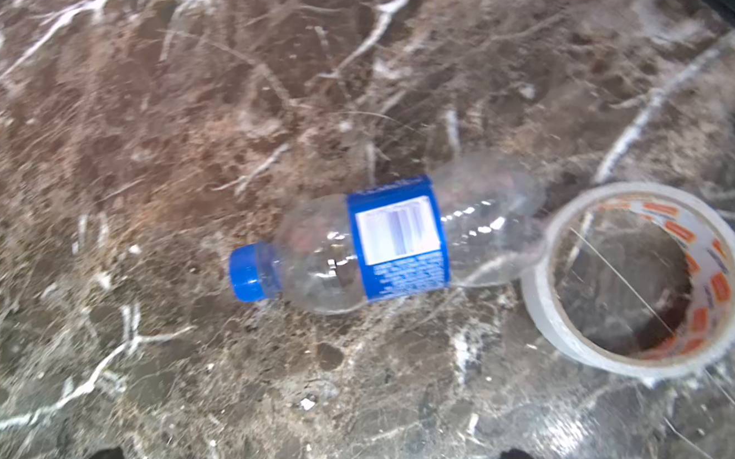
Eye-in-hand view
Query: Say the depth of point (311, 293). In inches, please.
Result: Somewhere near 7.4 in.
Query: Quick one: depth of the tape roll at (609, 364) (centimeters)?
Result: 19.8 cm.
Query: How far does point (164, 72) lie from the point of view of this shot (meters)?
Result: 0.267 m.
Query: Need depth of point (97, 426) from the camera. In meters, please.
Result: It's roughly 0.221 m from the lens.
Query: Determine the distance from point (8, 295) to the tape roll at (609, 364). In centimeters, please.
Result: Approximately 38.9 cm.
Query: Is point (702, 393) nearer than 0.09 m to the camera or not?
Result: No
